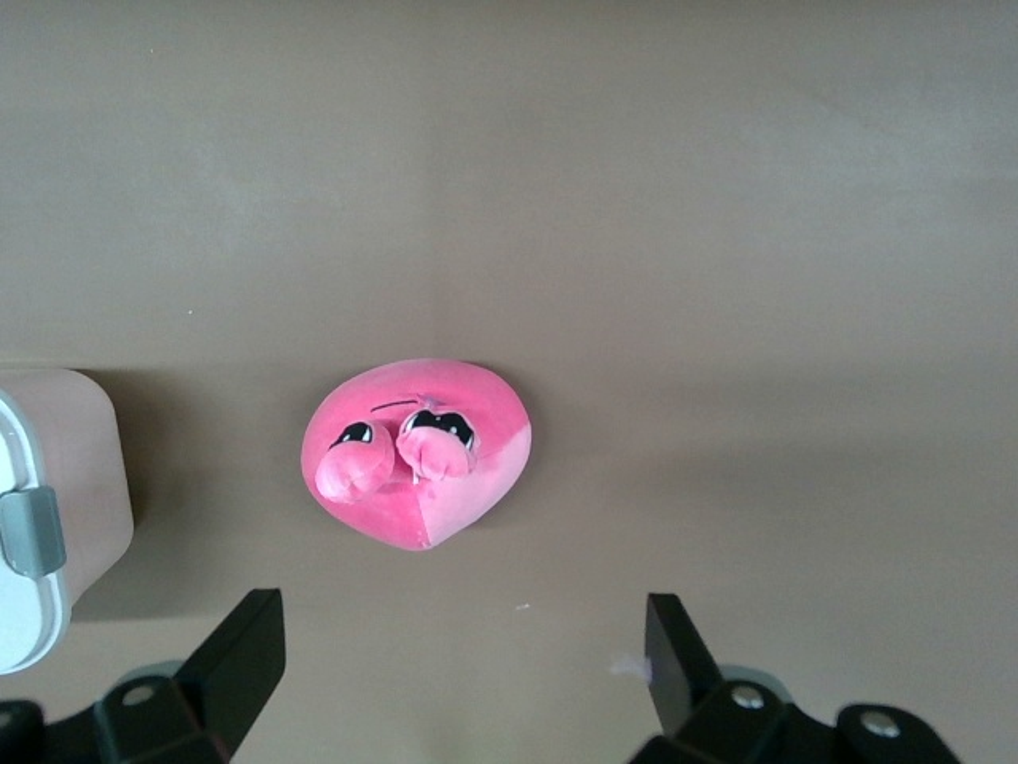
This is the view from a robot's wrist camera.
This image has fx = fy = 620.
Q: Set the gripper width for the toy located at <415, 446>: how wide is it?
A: 0.169 meters
